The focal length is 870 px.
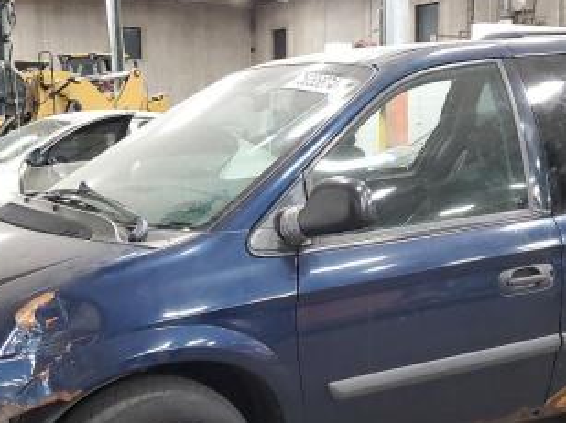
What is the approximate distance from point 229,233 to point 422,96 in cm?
91

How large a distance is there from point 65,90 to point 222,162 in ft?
35.6

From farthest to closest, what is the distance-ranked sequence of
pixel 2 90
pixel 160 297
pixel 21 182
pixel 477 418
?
pixel 2 90 > pixel 21 182 > pixel 477 418 > pixel 160 297

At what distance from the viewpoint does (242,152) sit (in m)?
2.86

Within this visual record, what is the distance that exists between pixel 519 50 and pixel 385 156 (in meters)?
0.63

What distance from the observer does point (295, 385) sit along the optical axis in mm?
2523

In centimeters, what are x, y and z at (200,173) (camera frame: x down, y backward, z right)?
(-12, -292, -27)

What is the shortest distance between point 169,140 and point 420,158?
36.7 inches

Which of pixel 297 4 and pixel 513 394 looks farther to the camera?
pixel 297 4

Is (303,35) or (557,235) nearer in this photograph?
(557,235)

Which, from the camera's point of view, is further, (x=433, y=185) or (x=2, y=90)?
(x=2, y=90)

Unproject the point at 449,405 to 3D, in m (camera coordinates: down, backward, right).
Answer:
(0.63, -2.79, 0.54)

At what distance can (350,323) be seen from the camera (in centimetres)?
258

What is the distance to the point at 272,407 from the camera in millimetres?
2552

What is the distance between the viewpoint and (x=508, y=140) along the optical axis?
2.95 meters

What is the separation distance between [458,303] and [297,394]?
60 cm

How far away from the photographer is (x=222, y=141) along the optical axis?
307 cm

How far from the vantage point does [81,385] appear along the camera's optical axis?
225 centimetres

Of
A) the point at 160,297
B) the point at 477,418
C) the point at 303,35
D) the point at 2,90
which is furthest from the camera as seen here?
the point at 303,35

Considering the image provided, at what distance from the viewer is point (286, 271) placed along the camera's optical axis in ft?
8.22

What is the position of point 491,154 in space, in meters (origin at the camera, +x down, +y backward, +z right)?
(-0.19, -2.96, 0.71)

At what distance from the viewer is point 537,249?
2846 millimetres

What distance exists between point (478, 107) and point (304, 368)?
114 centimetres
